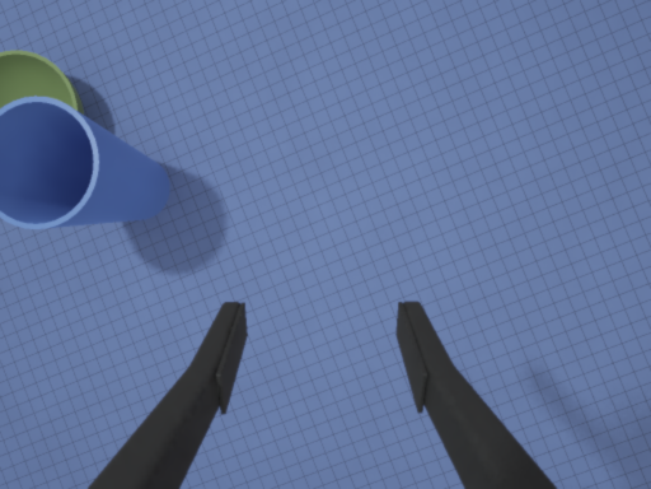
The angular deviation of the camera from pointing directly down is 4 degrees.
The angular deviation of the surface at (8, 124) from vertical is 6 degrees.
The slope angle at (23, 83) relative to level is 48 degrees.
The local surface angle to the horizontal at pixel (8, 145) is 84 degrees.
